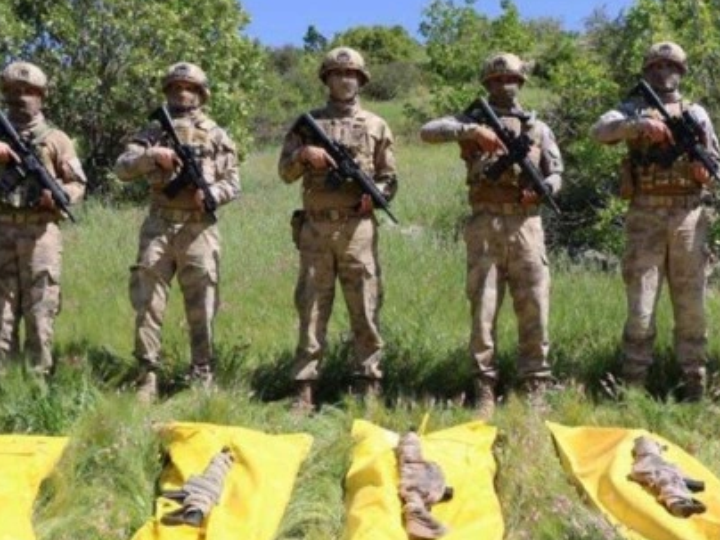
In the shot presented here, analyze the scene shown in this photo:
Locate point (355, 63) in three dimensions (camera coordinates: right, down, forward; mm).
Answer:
(-20, -1331, 6010)

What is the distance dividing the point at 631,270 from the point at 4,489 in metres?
3.88

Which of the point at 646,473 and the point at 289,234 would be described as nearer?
the point at 646,473

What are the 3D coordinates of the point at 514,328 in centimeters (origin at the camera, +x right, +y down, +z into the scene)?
(119, 45, 694)

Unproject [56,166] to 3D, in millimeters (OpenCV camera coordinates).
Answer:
(-2004, -676, 6290)

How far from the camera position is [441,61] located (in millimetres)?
26438

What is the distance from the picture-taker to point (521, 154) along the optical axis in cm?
573

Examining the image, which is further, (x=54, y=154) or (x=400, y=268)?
(x=400, y=268)

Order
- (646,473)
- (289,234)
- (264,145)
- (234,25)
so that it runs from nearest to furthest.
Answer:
(646,473), (289,234), (234,25), (264,145)

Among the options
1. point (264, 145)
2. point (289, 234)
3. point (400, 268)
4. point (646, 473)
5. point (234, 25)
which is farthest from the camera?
point (264, 145)

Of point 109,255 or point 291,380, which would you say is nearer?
point 291,380

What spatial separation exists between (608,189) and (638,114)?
5106 millimetres

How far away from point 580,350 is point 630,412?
1250 millimetres

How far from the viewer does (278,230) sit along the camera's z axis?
1160 cm

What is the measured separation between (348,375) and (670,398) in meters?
2.22

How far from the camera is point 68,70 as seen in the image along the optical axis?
17.9 meters

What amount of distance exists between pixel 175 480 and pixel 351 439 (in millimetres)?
986

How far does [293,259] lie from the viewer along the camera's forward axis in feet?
32.7

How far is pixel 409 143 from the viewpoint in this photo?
89.3 feet

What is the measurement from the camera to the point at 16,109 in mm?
6367

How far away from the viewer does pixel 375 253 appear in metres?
6.09

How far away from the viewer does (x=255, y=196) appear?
630 inches

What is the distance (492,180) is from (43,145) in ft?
9.74
